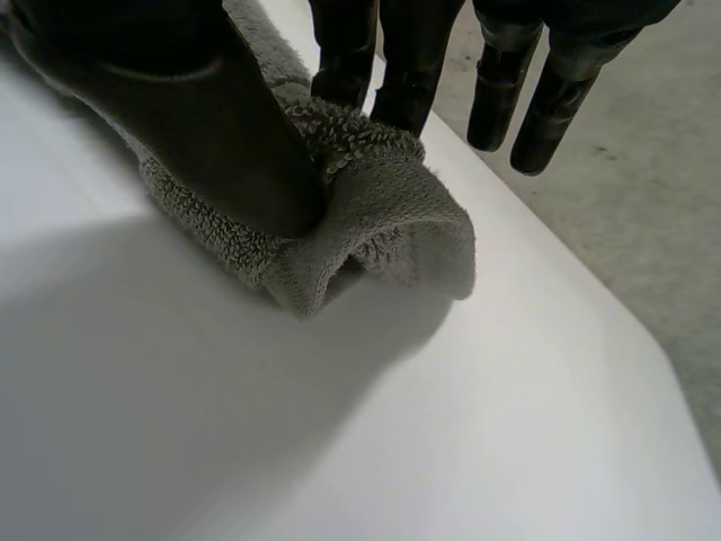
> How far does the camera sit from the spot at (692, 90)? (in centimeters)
48 cm
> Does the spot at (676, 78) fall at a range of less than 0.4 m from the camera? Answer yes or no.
no
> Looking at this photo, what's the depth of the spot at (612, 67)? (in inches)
20 in
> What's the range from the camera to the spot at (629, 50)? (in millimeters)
500 mm
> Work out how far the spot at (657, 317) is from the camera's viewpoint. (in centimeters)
56 cm
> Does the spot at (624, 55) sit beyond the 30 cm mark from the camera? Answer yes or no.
yes
